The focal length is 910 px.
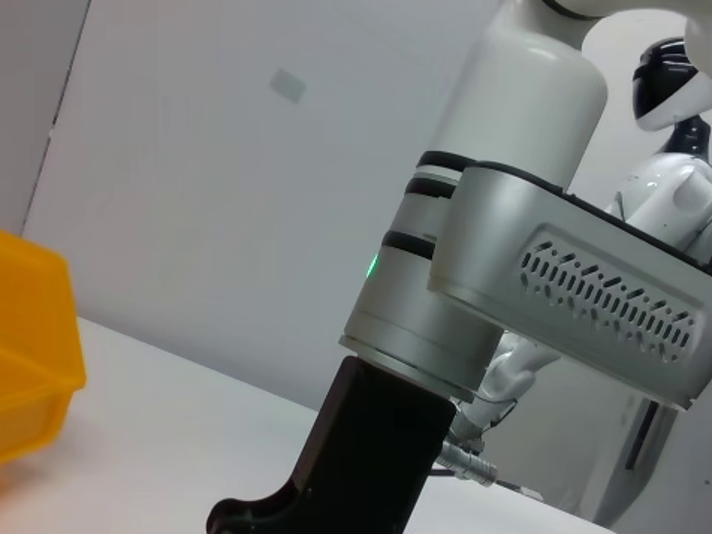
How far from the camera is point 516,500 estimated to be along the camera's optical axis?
2.491 feet

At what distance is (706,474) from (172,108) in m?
1.551

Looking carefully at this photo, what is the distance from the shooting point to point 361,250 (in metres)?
0.827

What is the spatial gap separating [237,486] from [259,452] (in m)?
0.073

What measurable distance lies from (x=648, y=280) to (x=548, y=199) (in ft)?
0.153

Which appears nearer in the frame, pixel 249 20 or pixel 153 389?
pixel 153 389

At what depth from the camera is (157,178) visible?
32.90 inches

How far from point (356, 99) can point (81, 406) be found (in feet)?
1.188

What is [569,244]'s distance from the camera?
1.040 feet

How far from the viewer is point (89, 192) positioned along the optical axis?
84.3 centimetres

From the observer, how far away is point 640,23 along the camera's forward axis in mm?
2445

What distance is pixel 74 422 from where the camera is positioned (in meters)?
0.595

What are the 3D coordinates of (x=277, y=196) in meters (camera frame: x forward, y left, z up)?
(0.828, 0.072, 0.064)

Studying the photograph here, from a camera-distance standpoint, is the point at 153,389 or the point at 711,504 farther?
the point at 711,504

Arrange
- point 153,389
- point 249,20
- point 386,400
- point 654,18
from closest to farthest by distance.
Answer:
point 386,400 → point 153,389 → point 249,20 → point 654,18

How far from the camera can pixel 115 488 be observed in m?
0.525

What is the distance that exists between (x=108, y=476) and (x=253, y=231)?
0.340 metres

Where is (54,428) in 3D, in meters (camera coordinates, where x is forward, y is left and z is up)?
(0.485, 0.162, -0.087)

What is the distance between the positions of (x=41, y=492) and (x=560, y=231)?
0.326 m

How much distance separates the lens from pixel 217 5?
32.02 inches

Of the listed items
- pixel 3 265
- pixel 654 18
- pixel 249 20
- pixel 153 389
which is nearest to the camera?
pixel 3 265

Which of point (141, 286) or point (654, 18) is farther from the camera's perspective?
point (654, 18)

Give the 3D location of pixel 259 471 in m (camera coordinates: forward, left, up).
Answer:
(0.625, 0.066, -0.141)
